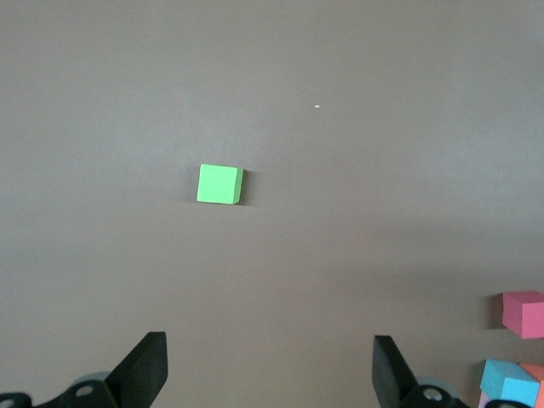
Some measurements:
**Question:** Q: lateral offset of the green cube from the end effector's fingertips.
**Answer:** Left 10.6cm.

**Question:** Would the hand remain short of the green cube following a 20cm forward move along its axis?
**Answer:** Yes.

